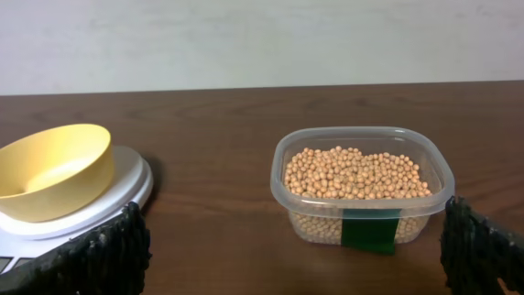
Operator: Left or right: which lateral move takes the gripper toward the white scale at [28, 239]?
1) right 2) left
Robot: 2) left
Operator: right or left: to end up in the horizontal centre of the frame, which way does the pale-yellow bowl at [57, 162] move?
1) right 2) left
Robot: 1) right
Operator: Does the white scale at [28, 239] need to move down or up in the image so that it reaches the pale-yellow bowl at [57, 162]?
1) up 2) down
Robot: 1) up
